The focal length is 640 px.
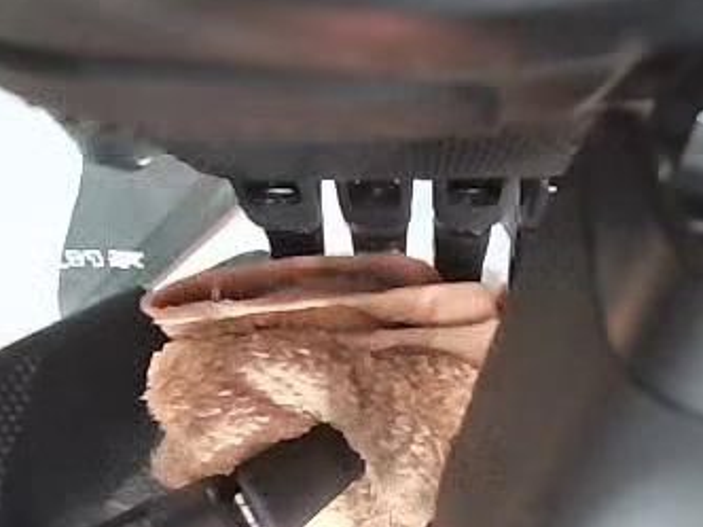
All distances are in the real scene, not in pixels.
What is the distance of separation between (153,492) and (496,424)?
0.14 m

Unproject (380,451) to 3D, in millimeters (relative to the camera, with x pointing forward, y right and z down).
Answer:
(164, 8, 50)

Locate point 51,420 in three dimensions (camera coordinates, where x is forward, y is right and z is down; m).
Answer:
(0.194, -0.088, 0.047)

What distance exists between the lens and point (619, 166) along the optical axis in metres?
0.06

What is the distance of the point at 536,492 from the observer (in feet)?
0.24

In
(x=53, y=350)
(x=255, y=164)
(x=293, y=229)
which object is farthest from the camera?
(x=53, y=350)

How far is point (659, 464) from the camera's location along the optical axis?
6.2cm

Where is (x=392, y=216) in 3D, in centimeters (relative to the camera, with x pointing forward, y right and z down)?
(12.7, 0.8, -0.9)

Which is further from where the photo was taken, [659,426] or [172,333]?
[172,333]

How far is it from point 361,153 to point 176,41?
0.03m

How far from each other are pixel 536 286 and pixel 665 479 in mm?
24

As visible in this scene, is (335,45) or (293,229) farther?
(293,229)

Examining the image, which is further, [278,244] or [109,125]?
[278,244]

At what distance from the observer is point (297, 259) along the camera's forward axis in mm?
166

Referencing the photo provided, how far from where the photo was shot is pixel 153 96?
2.64 inches

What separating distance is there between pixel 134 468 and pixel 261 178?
127 mm

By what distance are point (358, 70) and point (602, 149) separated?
0.083 feet

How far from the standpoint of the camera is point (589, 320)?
2.47 inches

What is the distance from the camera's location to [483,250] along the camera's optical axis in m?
0.15

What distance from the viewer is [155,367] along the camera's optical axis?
0.17 m

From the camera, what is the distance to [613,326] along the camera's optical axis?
61mm

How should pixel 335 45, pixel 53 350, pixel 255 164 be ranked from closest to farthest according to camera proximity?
pixel 335 45
pixel 255 164
pixel 53 350
